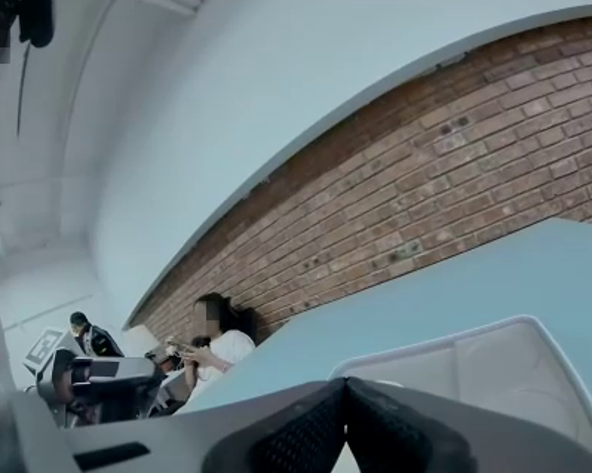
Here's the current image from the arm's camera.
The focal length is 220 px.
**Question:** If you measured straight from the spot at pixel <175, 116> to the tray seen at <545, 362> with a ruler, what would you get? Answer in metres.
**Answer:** 1.795

